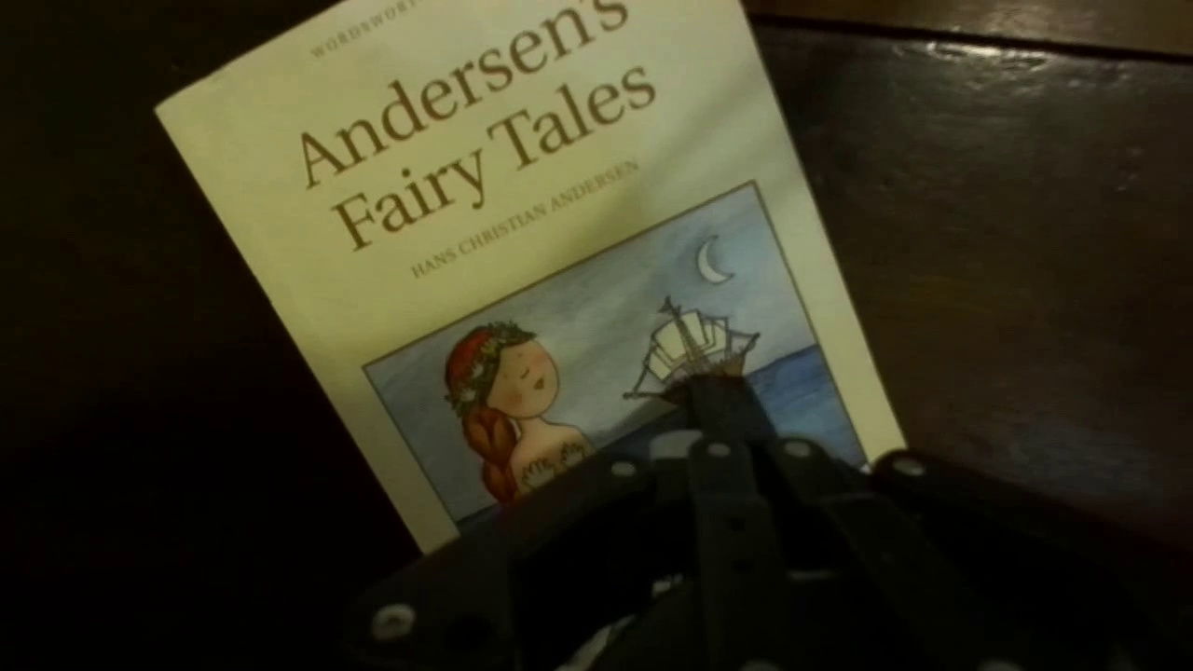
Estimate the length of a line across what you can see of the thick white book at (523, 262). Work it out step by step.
True span: about 13.8 cm
Edge pixels: (298, 346), (798, 161)
Span in pixels = sqrt((798 - 298)^2 + (346 - 161)^2) = 533 px
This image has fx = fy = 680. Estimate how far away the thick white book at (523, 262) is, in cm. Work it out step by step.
Distance from the camera = focal length * true span / span in pixels = 680 * 13.8 / 533 = 17.6 cm
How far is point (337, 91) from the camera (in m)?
0.166
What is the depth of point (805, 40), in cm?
16.4
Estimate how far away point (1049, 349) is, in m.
0.182
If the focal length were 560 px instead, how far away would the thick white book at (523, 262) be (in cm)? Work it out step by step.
Distance from the camera = focal length * true span / span in pixels = 560 * 13.8 / 533 = 14.5 cm
